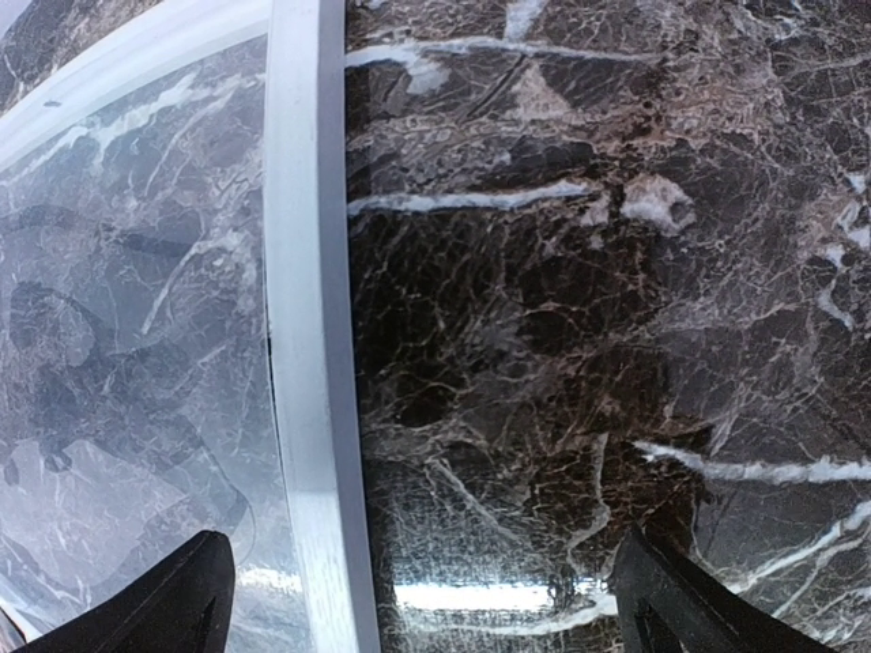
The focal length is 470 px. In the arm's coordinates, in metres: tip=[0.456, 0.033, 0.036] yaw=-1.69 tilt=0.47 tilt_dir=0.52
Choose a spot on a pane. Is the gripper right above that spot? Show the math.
Pane: pixel (140, 445)
Going straight down, the gripper lands at: (449, 521)
Error right in the picture ≈ -0.117 m
Error up in the picture ≈ 0.005 m
Picture right, in the arm's axes = (cos(yaw), sin(yaw)) = (cos(-1.69), sin(-1.69)) = (-0.119, -0.993)
Picture up, in the arm's axes = (-sin(yaw), cos(yaw)) = (0.993, -0.119)
Move = error right × picture right + error up × picture up = -0.117 × (-0.119, -0.993) + 0.005 × (0.993, -0.119) = (0.019, 0.116) m
New position = tip + move = (0.456, 0.033) + (0.019, 0.116) = (0.475, 0.149) m
Length of the move = √(0.019² + 0.116²) = 0.118 m
Lined up (within 0.02 m)? 0.118 ≥ 0.02, so no
